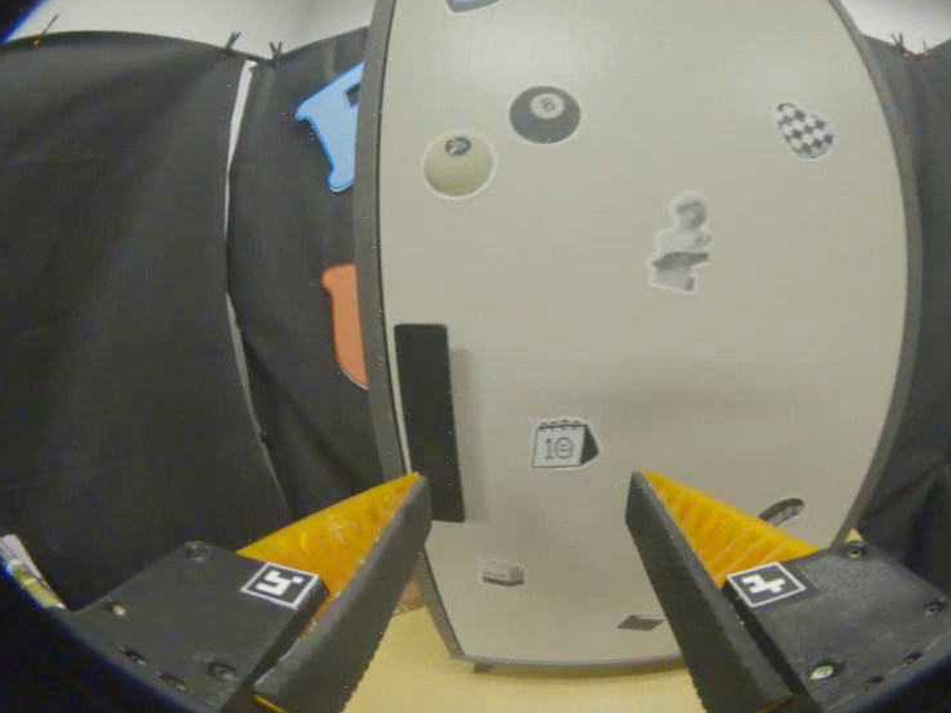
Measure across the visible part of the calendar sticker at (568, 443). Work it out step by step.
True size ≈ 4.2 cm
Endpoints: (532, 443), (596, 443)
Apparent size = 596 - 532 = 64 px
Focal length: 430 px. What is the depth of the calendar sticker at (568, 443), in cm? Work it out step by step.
Distance from the camera = focal length × true size / apparent size = 430 × 4.2 / 64 = 28.2 cm
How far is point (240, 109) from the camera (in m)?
0.872
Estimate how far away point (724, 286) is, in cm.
23.1
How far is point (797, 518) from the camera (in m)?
0.254
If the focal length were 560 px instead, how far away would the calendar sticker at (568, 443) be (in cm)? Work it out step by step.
Distance from the camera = focal length × true size / apparent size = 560 × 4.2 / 64 = 36.8 cm
